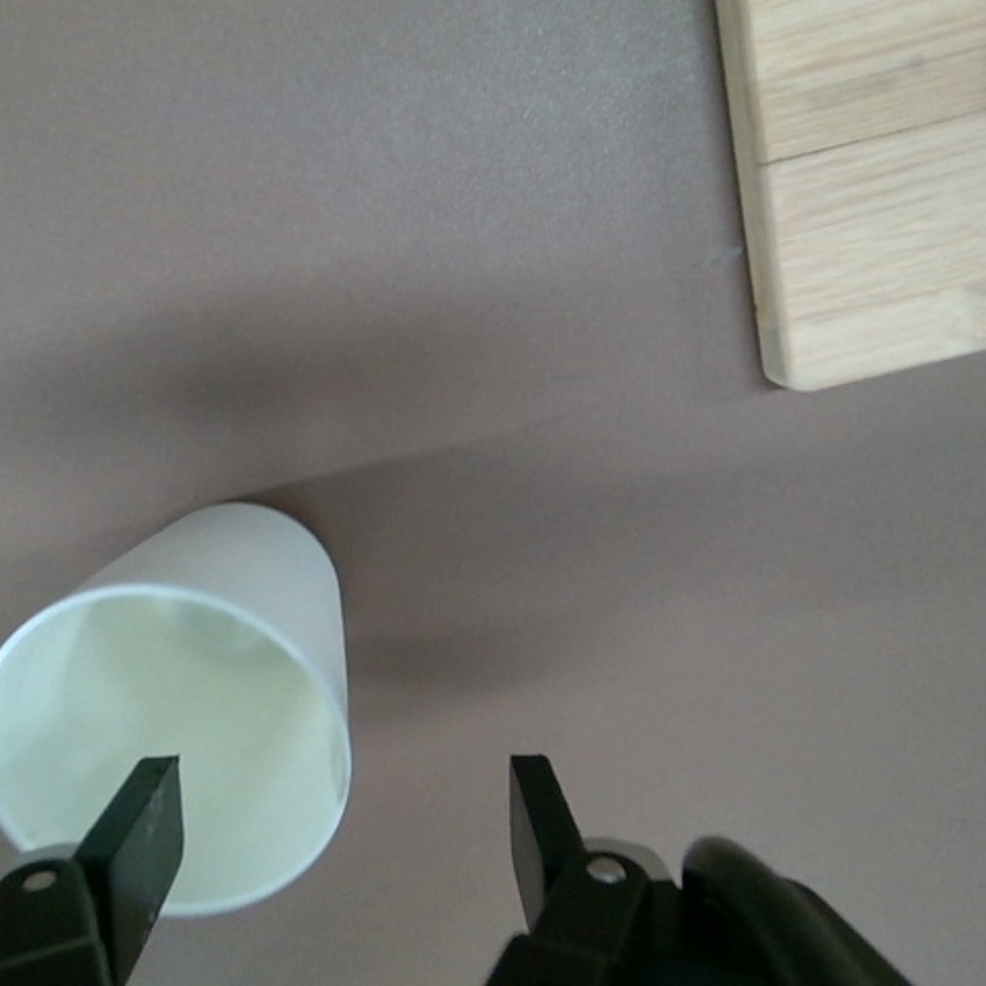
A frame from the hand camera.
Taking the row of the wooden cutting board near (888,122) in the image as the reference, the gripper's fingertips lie below it.
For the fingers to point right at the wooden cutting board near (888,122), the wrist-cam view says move up.
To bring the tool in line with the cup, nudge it left.
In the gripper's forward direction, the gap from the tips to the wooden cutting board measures 2.9 centimetres.
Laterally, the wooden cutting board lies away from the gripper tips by 12.3 centimetres to the right.
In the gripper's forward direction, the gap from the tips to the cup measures 6.7 centimetres.
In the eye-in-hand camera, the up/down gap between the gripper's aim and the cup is 0.8 centimetres up.
